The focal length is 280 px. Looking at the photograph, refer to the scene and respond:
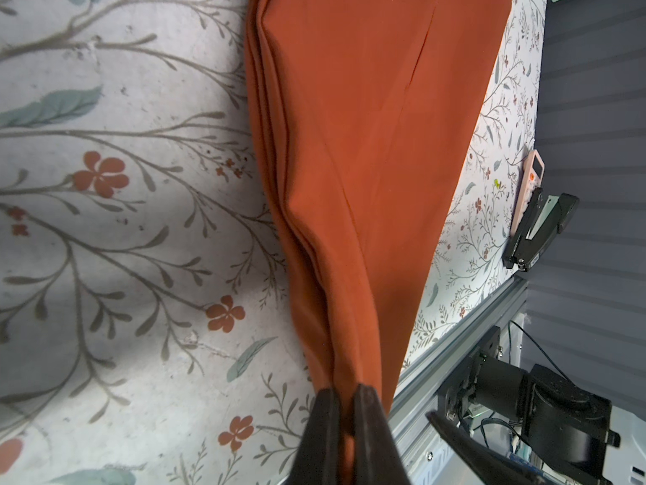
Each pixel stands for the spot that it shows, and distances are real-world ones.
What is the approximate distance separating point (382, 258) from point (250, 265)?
10.4cm

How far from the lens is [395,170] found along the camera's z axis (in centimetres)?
21.3

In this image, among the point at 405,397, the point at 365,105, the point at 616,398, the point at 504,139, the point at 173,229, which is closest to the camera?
the point at 173,229

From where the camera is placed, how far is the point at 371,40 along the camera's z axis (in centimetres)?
18.0

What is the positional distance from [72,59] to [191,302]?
0.300ft

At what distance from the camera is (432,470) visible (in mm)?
329

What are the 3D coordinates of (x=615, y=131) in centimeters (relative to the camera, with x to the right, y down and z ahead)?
(49.3, -17.5, 44.1)

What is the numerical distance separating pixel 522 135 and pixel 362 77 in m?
0.399

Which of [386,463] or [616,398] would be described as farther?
[616,398]

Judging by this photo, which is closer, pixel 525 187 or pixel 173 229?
pixel 173 229

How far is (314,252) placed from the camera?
0.139 metres

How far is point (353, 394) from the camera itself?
0.090 m

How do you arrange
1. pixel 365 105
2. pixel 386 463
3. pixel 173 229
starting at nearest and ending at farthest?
1. pixel 386 463
2. pixel 173 229
3. pixel 365 105

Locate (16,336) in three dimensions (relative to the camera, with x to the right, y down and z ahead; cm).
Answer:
(-9.8, 2.8, 9.8)

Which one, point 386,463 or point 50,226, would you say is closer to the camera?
point 386,463

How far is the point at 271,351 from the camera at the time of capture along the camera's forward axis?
16.4 cm

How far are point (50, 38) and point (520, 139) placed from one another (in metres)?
0.532

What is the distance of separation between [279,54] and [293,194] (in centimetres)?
6.1

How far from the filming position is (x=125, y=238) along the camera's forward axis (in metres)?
0.113

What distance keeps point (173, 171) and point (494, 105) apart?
39.1 centimetres

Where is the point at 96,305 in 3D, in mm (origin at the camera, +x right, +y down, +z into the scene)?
(-83, 22, 110)

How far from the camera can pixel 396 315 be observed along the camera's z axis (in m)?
0.225

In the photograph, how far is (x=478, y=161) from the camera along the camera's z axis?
335mm
